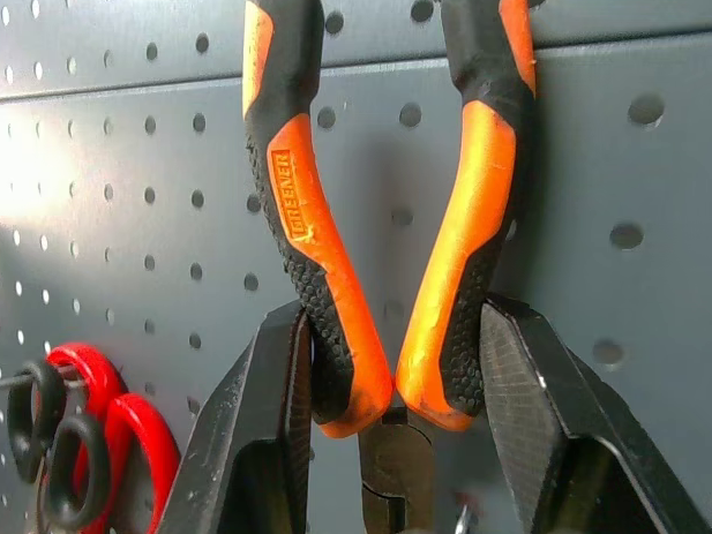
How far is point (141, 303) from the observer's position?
16.8cm

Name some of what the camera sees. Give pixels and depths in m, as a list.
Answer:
- orange-and-black pliers (314, 225): 0.080 m

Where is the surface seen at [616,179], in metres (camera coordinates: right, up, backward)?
(0.055, 0.018, -0.096)

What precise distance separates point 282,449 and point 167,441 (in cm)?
12.7

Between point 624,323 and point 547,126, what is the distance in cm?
4.6

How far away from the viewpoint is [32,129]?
0.19 meters

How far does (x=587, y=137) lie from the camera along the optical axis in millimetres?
97

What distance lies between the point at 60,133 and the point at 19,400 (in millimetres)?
109

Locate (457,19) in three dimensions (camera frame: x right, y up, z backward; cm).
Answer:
(1.8, 4.4, -8.1)

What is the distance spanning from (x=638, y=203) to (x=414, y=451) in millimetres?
69

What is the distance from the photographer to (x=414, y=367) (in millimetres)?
83

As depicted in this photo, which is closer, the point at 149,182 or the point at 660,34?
the point at 660,34

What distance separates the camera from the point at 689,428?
0.10 metres

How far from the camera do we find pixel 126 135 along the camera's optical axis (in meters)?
0.16

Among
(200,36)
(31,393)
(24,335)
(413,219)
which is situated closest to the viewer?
(413,219)

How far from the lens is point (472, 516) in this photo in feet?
0.38

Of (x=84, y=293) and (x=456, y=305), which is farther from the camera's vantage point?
(x=84, y=293)

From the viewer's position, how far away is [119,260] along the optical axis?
172 mm
